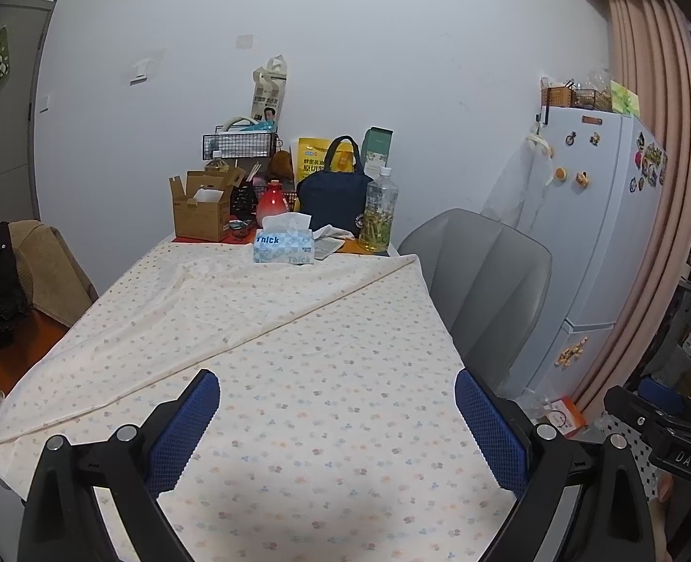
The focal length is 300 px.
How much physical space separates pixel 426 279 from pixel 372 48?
0.906 meters

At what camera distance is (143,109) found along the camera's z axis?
873 millimetres

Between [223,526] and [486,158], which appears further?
[486,158]

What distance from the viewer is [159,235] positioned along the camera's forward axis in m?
1.134

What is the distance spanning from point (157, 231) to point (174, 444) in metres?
1.351

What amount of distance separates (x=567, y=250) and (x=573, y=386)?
2.489ft

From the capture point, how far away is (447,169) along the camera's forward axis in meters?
1.137

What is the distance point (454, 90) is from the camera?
0.980 metres

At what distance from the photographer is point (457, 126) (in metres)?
1.053

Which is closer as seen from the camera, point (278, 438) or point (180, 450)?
point (180, 450)

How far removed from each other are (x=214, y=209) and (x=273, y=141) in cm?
39.2

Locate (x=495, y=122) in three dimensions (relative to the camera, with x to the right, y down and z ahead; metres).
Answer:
(0.664, -0.697, 1.043)

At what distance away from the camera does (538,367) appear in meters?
1.054

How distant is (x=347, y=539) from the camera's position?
19.3 cm

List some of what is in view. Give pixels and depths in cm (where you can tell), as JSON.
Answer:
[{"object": "flower-print cloth", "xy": [288, 365], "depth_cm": 39.3}, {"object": "cardboard box", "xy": [199, 206], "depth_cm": 69.7}, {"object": "clear bottle", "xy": [378, 211]}, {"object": "navy bag", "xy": [331, 187], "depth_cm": 81.3}, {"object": "red bottle", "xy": [271, 199], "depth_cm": 81.1}, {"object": "blue tissue box", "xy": [283, 247], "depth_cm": 63.3}]

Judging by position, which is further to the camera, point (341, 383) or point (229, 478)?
point (341, 383)

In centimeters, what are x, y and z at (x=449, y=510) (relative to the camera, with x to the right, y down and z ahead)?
(11.0, 23.5, 22.3)

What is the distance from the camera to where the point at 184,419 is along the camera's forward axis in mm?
76
